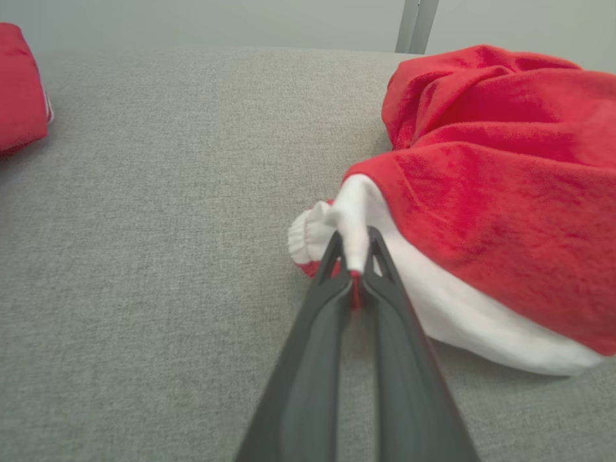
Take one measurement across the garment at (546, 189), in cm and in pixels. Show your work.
Real size ≈ 12.7 cm
Edge pixels: (465, 348), (607, 73)
Size in the image = √((607 - 465)² + (348 - 73)²) = 309 px
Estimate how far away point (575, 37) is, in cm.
75.6
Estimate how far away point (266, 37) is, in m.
0.637
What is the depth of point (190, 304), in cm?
14.5
